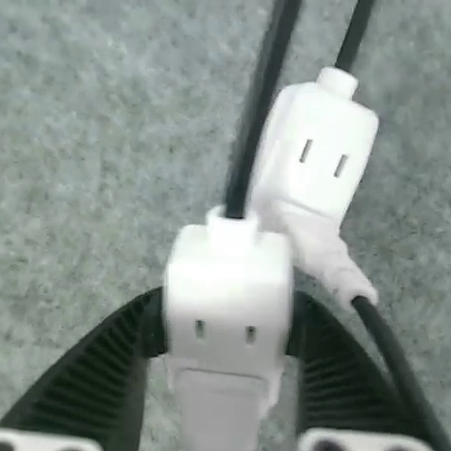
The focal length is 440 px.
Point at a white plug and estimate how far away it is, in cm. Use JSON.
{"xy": [316, 141], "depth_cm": 12.3}
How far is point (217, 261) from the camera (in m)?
0.104
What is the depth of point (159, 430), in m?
0.151
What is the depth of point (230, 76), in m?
0.144
